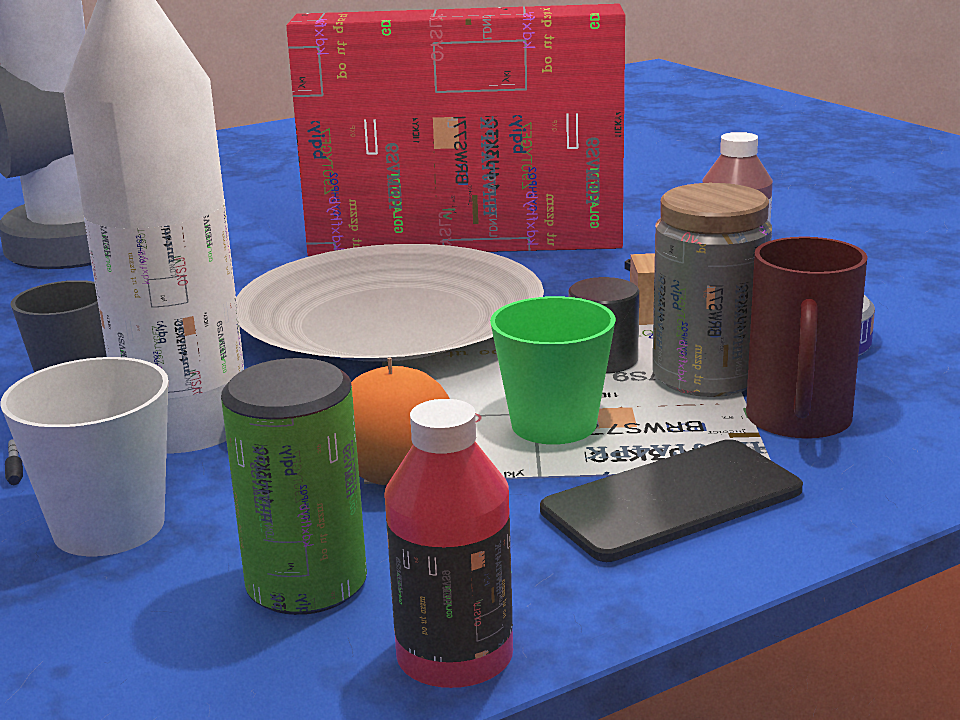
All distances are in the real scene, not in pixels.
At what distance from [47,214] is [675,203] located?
0.621 metres

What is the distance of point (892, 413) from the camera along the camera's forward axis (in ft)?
2.885

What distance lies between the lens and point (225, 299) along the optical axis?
0.849 meters

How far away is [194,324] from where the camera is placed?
0.832 meters

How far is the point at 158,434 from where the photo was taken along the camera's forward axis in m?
0.742

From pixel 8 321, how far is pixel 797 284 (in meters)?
0.647

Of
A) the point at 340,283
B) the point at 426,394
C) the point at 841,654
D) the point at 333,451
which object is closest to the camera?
the point at 333,451

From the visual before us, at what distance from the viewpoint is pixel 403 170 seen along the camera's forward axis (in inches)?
46.10

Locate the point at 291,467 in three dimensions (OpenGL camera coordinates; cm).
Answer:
(-9.3, -5.3, -65.1)

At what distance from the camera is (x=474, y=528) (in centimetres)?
59.9

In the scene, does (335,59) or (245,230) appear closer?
(335,59)

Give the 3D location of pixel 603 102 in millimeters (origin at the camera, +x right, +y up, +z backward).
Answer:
(107, 224, -1142)

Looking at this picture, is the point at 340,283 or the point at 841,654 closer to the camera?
the point at 340,283

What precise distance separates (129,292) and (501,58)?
17.60 inches

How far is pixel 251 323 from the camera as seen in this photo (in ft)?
3.295

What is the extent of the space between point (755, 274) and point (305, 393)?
32.8 cm

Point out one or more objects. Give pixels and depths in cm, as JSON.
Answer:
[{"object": "box", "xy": [461, 127], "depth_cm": 115.4}, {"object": "plate", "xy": [383, 301], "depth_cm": 108.3}]

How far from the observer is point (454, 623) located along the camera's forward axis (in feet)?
2.022
